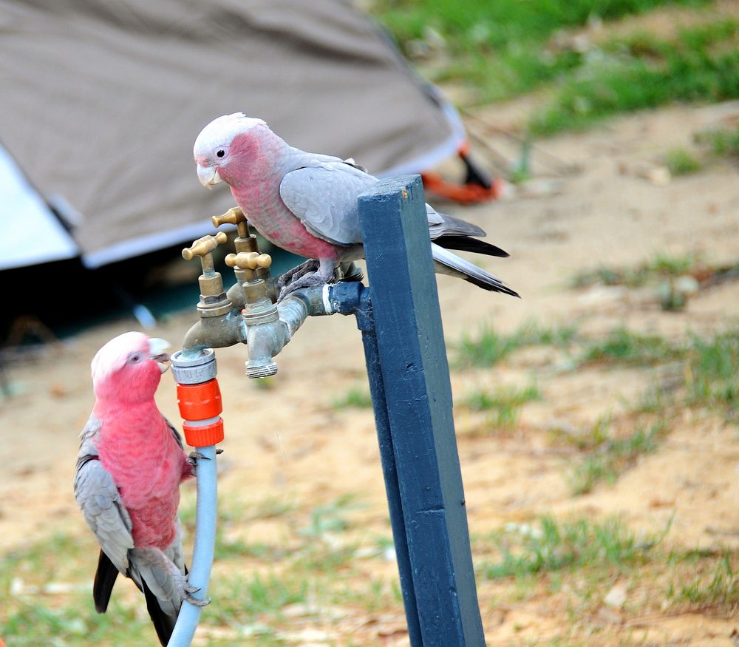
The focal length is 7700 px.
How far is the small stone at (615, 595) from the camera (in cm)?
650.8
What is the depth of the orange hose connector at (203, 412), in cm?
618.2
